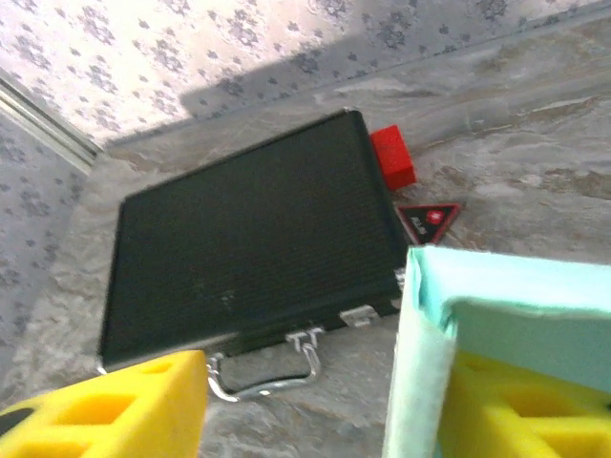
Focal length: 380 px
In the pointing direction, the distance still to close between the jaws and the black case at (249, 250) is 23 centimetres.
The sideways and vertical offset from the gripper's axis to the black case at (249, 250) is 6 centimetres left and 9 centimetres down.
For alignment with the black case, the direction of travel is left.
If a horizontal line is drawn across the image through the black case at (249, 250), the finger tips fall below it.
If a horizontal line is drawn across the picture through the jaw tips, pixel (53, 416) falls below it.
